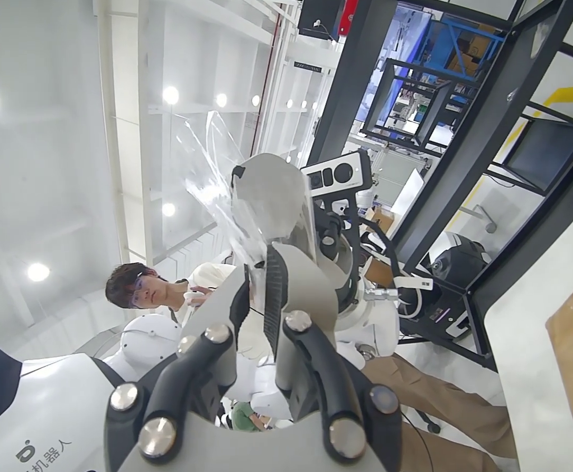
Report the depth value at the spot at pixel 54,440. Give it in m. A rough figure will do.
approx. 0.25 metres
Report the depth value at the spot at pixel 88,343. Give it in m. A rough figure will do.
approx. 3.53 metres
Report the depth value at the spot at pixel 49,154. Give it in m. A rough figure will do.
approx. 2.77 metres
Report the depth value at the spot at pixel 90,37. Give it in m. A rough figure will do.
approx. 2.81 metres
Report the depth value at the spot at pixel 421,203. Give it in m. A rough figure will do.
approx. 0.90 metres
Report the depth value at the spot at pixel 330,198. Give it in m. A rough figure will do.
approx. 0.27 metres
